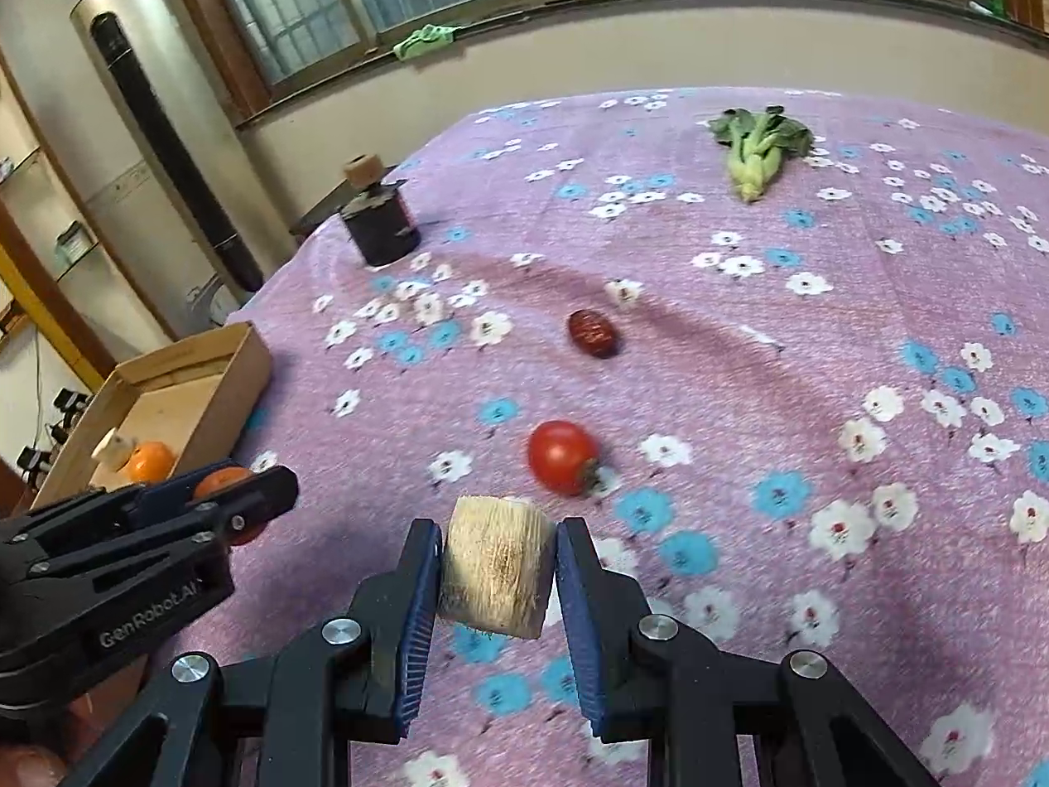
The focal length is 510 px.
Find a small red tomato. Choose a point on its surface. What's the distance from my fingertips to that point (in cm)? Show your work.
Where the fingertips would meet: at (498, 543), depth ≈ 12.9 cm
Small red tomato: at (561, 451), depth ≈ 20.1 cm
Forward = object depth − fingertip depth = 20.1 − 12.9 = 7.2 cm
Right of the fingertips ≈ 2.6 cm
Down from the fingertips ≈ -1.8 cm
Straight-line distance = √(forward² + right² + down²) = √(7.2² + 2.6² + (-1.8)²) = 7.9 cm
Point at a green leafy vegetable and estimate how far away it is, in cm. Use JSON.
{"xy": [759, 140], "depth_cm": 33.6}
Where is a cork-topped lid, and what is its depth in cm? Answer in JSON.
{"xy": [363, 170], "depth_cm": 38.2}
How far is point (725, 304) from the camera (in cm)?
25.5
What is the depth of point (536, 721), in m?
0.151
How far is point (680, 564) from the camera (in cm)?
17.4
